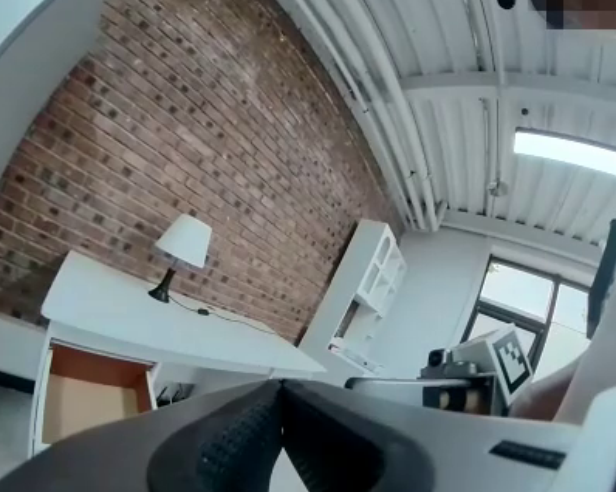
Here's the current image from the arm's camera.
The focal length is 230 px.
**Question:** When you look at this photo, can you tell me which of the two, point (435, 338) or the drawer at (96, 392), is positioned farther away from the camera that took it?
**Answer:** point (435, 338)

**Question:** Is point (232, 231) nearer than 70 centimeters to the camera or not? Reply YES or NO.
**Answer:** NO

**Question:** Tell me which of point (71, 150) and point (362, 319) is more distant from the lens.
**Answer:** point (362, 319)

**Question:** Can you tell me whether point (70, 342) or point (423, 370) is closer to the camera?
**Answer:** point (423, 370)

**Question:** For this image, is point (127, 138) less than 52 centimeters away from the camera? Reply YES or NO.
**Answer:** NO

